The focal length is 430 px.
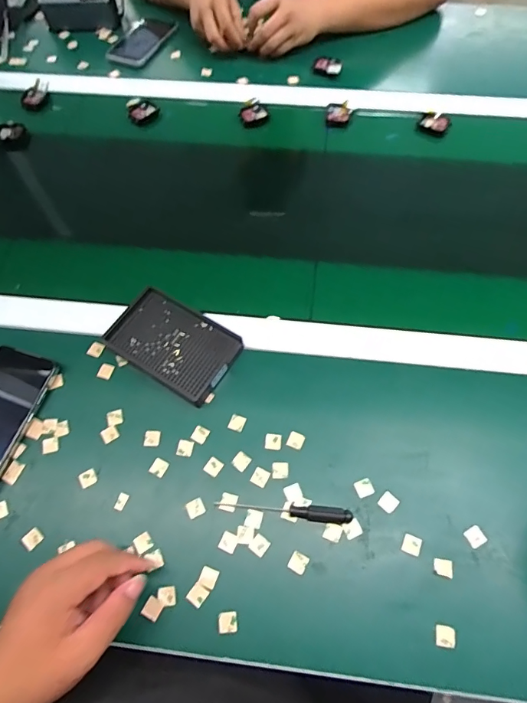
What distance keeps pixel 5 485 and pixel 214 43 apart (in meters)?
0.744

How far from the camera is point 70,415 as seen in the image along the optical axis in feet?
1.543

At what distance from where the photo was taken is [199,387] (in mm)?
461

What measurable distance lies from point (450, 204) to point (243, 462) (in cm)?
108.9

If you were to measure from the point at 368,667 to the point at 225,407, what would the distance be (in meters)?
0.269

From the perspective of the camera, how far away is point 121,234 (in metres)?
1.098

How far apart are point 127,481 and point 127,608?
0.124m

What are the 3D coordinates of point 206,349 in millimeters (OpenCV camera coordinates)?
(-64, -2, 477)

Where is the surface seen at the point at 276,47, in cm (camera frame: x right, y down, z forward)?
(2.1, -51.6, 72.7)

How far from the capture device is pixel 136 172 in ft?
3.441

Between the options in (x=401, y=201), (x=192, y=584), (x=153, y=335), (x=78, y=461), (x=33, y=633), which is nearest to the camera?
(x=33, y=633)

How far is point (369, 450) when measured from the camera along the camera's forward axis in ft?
1.449

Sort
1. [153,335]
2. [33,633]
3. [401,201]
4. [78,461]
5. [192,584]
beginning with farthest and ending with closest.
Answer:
[401,201] → [153,335] → [78,461] → [192,584] → [33,633]

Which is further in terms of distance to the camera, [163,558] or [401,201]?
[401,201]

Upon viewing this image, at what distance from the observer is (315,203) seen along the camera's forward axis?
1169 millimetres

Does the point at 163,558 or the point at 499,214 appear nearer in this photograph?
the point at 163,558

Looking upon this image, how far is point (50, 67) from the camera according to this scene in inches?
29.11

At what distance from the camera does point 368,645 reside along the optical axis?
0.378m

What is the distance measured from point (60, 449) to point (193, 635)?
0.227 metres

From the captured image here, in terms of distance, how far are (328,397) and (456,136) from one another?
0.488m

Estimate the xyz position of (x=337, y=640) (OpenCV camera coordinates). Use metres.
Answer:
(0.066, 0.257, 0.380)

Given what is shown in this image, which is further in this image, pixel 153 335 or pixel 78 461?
pixel 153 335

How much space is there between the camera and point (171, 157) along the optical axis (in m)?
1.039
